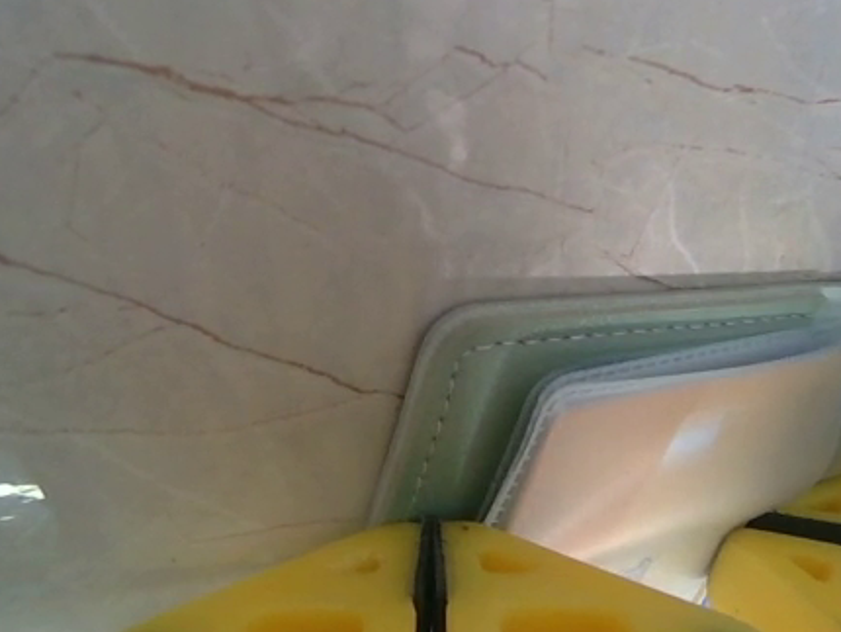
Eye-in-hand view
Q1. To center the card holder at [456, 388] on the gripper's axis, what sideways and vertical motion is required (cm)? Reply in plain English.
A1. 0.3 cm to the right and 2.6 cm up in the gripper frame.

